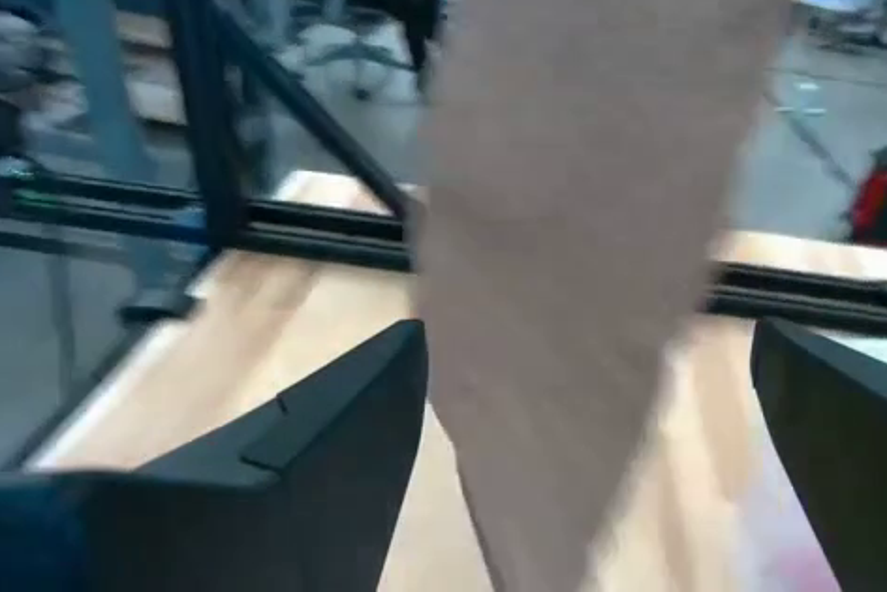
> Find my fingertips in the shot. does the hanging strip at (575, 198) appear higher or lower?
higher
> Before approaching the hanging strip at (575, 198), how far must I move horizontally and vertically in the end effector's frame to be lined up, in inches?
0.1 to the left / 1.0 up
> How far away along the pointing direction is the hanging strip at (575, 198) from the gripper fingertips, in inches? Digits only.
0.5
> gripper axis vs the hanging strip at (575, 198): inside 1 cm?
no
